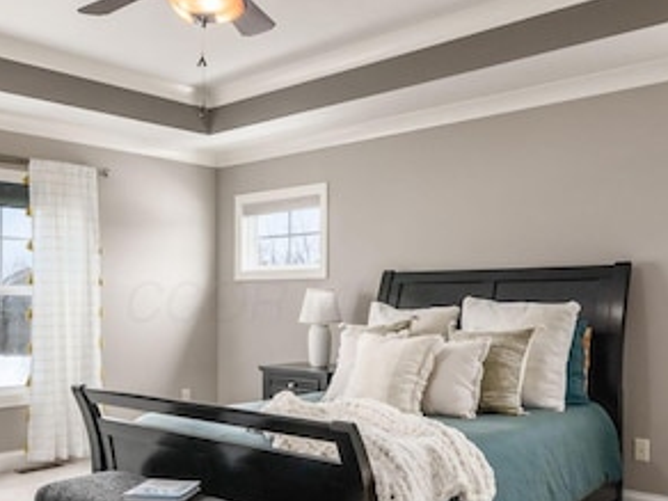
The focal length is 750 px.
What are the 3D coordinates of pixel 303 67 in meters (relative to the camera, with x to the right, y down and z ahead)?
(-0.22, -1.20, 5.06)

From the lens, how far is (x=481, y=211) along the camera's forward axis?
4.84 metres

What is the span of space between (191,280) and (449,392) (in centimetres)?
322

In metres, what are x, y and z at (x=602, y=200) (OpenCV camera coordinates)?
(1.48, -0.27, 4.35)

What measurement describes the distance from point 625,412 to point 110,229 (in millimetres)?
3713

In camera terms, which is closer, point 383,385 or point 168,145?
point 383,385

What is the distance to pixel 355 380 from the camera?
367 centimetres

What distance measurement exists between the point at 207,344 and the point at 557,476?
3615 millimetres

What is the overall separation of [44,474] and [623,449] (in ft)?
11.7

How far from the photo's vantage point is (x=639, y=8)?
12.1 feet

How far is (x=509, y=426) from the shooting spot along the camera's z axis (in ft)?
10.8

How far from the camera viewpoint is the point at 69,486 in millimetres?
2752

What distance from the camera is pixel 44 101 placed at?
4.67m

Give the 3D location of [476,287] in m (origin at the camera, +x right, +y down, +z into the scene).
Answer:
(0.86, 0.23, 4.67)

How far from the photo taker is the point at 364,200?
5.45 m

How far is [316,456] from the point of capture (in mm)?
2606

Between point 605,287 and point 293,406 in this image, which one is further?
point 605,287

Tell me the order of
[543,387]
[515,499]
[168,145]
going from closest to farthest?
[515,499], [543,387], [168,145]

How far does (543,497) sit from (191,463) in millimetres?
1503

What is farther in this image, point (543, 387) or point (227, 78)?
point (227, 78)

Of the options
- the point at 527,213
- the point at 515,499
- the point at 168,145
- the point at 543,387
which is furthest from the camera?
the point at 168,145

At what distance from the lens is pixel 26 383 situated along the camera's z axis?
4.99m

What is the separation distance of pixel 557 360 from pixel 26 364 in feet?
11.3
